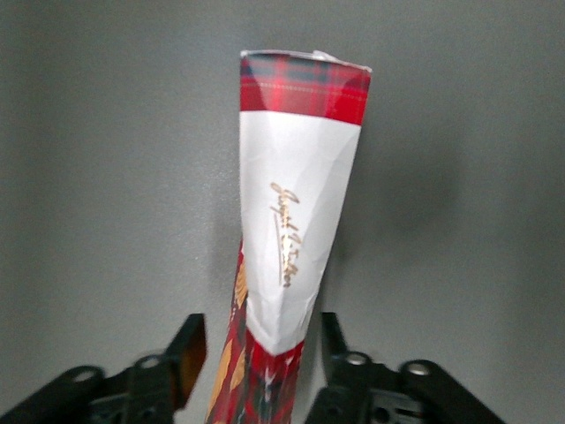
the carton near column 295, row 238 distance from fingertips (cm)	7
